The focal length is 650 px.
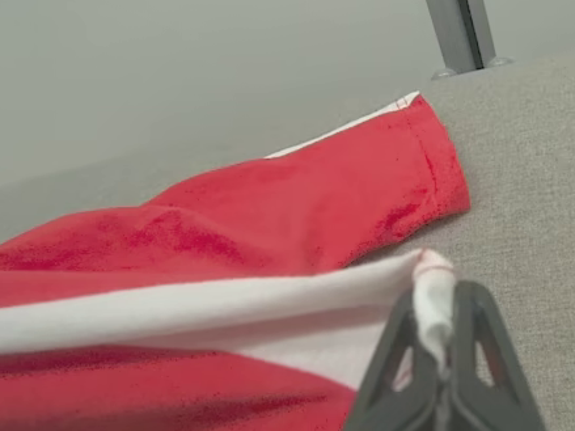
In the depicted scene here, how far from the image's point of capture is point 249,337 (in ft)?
0.488

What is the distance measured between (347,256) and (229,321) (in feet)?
0.523

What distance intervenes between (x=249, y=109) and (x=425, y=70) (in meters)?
0.250

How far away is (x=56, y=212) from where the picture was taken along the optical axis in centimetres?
53.7

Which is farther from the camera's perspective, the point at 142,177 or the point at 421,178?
the point at 142,177

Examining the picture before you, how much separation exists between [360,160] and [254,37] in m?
0.544

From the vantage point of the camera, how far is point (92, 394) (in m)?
0.165

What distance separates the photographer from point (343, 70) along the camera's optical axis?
2.808 feet

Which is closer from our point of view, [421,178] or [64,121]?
[421,178]

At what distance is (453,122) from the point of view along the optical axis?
1.314 ft

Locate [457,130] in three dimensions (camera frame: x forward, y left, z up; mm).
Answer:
(388, -103, 53)

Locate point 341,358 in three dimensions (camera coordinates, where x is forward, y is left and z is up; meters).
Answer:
(0.140, -0.011, -0.031)

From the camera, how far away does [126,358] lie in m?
0.163

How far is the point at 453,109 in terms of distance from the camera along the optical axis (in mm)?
420

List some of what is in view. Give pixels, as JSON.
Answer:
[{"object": "shorts", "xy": [118, 296]}]

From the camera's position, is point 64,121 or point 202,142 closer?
point 202,142

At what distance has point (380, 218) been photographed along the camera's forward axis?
0.312 m

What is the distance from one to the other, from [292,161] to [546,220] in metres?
0.163
